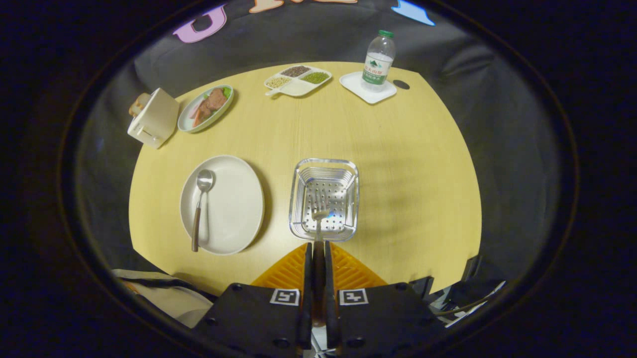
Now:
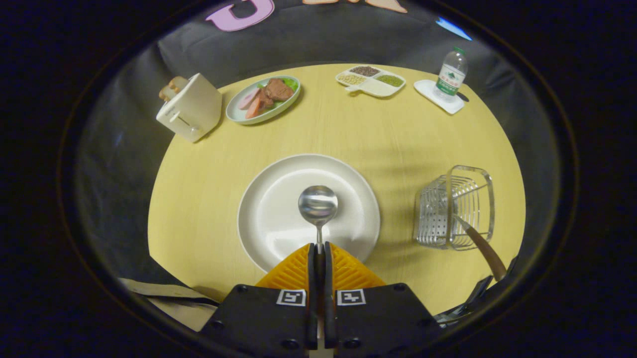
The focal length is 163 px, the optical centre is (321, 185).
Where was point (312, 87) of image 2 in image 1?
[245, 93]
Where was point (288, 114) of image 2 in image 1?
[222, 120]
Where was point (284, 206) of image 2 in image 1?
[211, 198]
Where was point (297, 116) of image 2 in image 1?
[227, 123]
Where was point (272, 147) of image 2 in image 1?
[207, 152]
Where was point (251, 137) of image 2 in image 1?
[195, 143]
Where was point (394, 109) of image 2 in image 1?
[308, 106]
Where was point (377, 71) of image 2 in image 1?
[307, 70]
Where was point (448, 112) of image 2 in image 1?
[368, 102]
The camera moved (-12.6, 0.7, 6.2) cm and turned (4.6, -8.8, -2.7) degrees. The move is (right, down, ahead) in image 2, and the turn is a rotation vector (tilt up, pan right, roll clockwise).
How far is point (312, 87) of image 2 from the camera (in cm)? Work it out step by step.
Same point in image 1: (245, 93)
Lens distortion: too large to triangulate
Depth by eye ≈ 35.9 cm
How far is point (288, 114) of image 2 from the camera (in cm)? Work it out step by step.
Same point in image 1: (222, 120)
Lens distortion: too large to triangulate
Depth by eye ≈ 33.1 cm
